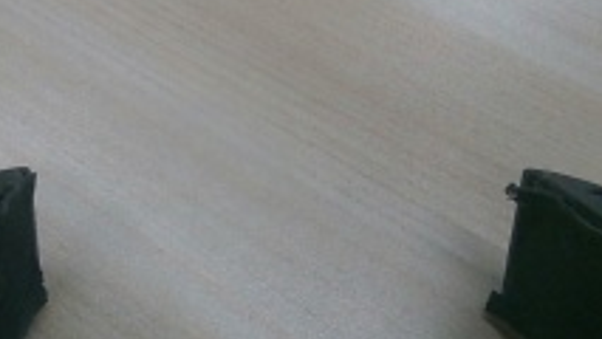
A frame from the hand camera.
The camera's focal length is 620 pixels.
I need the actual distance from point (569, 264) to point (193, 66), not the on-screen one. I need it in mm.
Around 78 millimeters
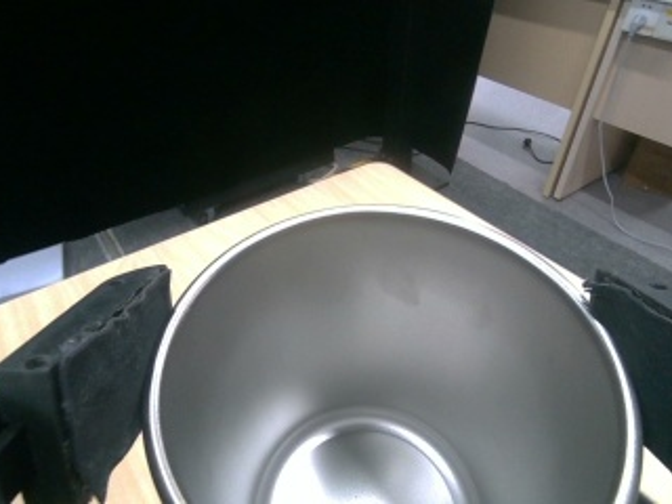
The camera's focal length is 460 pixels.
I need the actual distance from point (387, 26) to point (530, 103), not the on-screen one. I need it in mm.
Around 1383 millimeters
